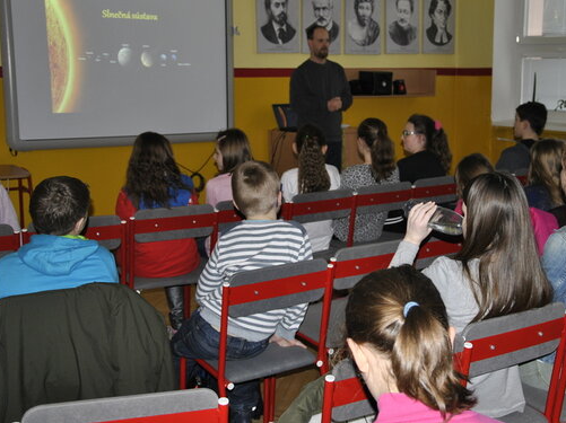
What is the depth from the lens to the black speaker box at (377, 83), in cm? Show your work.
Edge pixels: (359, 83), (392, 83)
Actual span parallel to the image plane: about 32.6 cm
Apparent span = 392 - 359 = 33 px
Focal length: about 690 px
Distance from the camera = focal length * actual span / apparent span = 690 * 32.6 / 33 = 681.6 cm
